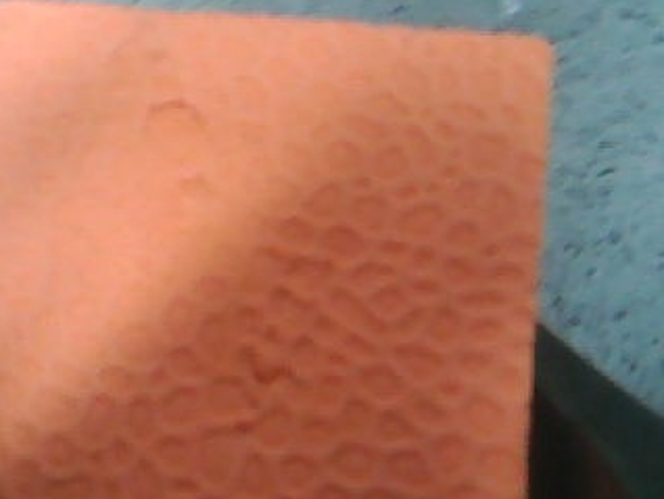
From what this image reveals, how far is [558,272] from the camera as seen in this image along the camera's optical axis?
213 millimetres

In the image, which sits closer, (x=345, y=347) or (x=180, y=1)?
(x=345, y=347)

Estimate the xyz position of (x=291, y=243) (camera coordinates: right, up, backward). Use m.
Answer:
(-0.004, 0.001, -0.095)

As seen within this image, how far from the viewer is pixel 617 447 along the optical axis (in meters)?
0.087

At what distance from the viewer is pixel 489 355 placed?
0.095 m

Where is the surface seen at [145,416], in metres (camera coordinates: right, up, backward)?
(-0.017, -0.015, -0.093)

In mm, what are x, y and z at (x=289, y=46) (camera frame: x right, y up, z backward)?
(-4, 20, -98)

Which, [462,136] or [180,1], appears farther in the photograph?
[180,1]

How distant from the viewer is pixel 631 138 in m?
0.215

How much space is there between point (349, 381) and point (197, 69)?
3.3 cm

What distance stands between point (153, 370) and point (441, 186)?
31mm

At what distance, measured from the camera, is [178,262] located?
0.095 meters

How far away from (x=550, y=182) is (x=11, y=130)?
145 millimetres

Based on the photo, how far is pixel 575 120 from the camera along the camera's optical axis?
0.712ft

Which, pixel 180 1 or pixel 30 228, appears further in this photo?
pixel 180 1

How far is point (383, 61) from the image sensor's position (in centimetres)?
9.8

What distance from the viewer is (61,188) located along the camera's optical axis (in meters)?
0.095

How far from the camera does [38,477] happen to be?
92 millimetres

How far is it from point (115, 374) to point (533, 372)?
38 millimetres

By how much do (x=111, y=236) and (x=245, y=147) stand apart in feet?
0.050

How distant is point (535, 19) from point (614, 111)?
0.084 ft
